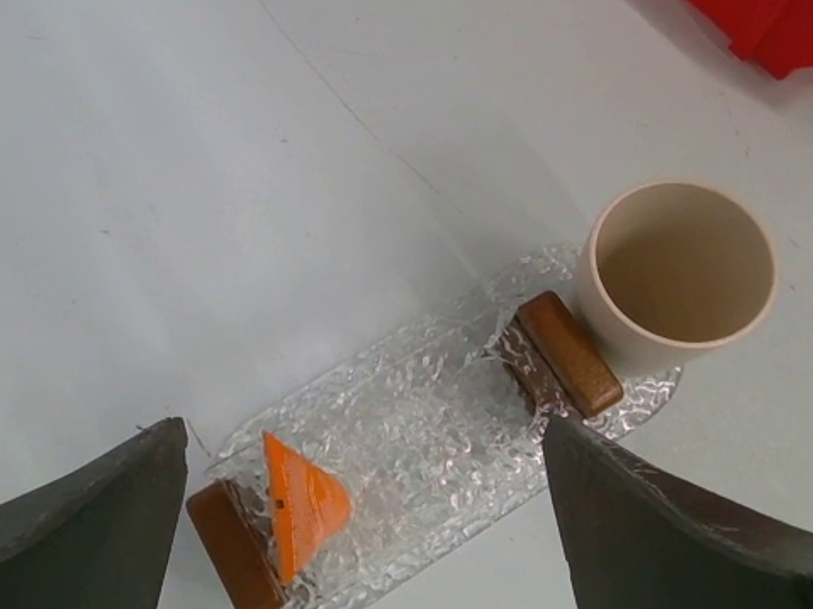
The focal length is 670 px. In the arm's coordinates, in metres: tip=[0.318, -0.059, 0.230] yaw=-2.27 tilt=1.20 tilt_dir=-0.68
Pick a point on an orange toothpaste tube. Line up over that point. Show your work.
Orange toothpaste tube: at (302, 506)
Spot straight below the gripper: (393, 499)
Gap right in the image: about -0.026 m
Gap up in the image: about -0.013 m
Image right, in the arm's axes = (cos(yaw), sin(yaw)) = (cos(-2.27), sin(-2.27)) = (-0.644, -0.765)
Image up, in the arm's axes = (-sin(yaw), cos(yaw)) = (0.765, -0.644)
Move = gap right * image right + gap up * image up = -0.026 * (-0.644, -0.765) + (-0.013) * (0.765, -0.644) = (0.007, 0.028) m
Target = tip + move = (0.318, -0.059) + (0.007, 0.028) = (0.325, -0.031) m
Length of the move = sqrt(0.007^2 + 0.028^2) = 0.029 m
Lined up before moving (within 0.02 m)? 0.029 >= 0.02, so no
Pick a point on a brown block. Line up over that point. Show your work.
Brown block: at (229, 550)
Spot straight below the gripper: (393, 499)
Gap right in the image: about -0.065 m
Gap up in the image: about -0.026 m
Image right, in the arm's axes = (cos(yaw), sin(yaw)) = (cos(-2.27), sin(-2.27)) = (-0.644, -0.765)
Image up, in the arm's axes = (-sin(yaw), cos(yaw)) = (0.765, -0.644)
Move = gap right * image right + gap up * image up = -0.065 * (-0.644, -0.765) + (-0.026) * (0.765, -0.644) = (0.022, 0.066) m
Target = tip + move = (0.318, -0.059) + (0.022, 0.066) = (0.340, 0.007) m
Length of the move = sqrt(0.022^2 + 0.066^2) = 0.070 m
Lined up before moving (within 0.02 m)? 0.070 >= 0.02, so no
